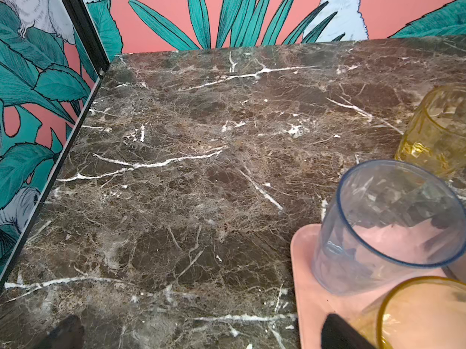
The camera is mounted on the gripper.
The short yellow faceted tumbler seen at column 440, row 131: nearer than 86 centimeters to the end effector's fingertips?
yes
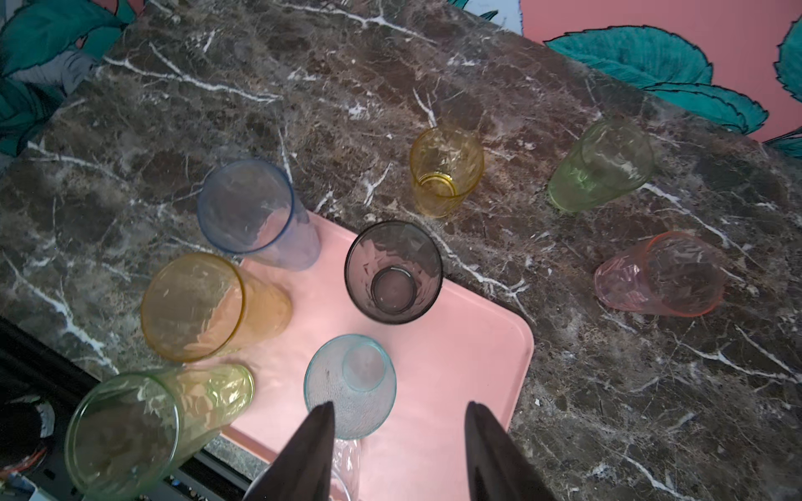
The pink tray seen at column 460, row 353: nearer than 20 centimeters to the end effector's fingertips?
no
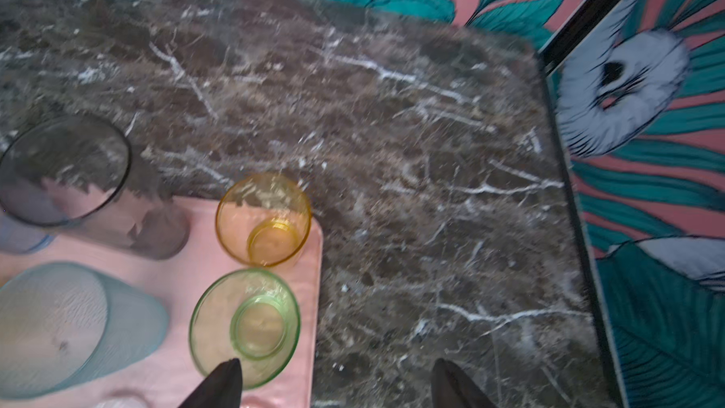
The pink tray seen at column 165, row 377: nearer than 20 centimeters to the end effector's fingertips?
no
